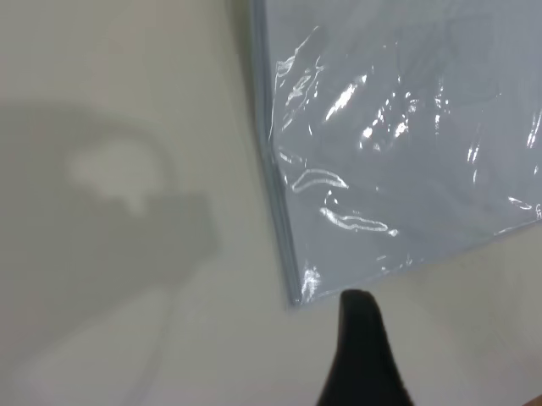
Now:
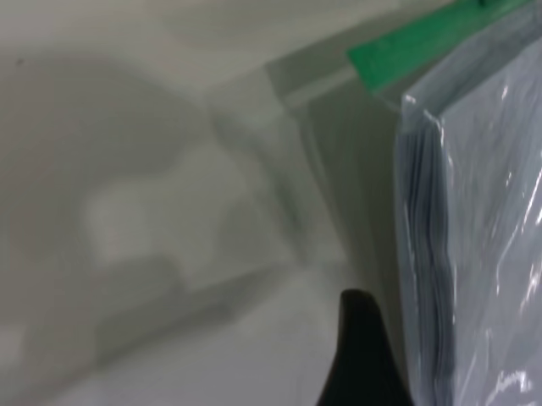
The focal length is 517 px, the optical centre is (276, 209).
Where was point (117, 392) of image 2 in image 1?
[120, 88]
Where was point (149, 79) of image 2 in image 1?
out of view
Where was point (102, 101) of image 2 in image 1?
out of view
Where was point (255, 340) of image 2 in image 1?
[189, 95]
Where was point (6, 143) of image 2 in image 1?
out of view
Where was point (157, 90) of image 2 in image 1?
out of view
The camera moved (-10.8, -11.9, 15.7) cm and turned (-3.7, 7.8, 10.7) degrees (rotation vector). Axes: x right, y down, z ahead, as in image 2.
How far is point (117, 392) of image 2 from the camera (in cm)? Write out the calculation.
Same point in image 1: (120, 88)
Lens distortion: small
Without the rotation = (120, 88) rotated by (3.7, -7.8, -10.7) degrees = (11, 85)
Parallax in y = 85 - 392 = -307 px
Pixels from centre = 85 - 209 = -124 px
Depth = (focal length × move down - pixels from centre × move ahead) / parallax = (517 × (-11.9) - (-124) × 15.7) / (-307) = (-6152.3 - (-1946.8)) / (-307) = -4205.5 / (-307) = 13.7 cm
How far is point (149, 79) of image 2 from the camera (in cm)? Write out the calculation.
Same point in image 1: out of view, so can't triangulate
Estimated depth ≈ 13.9 cm
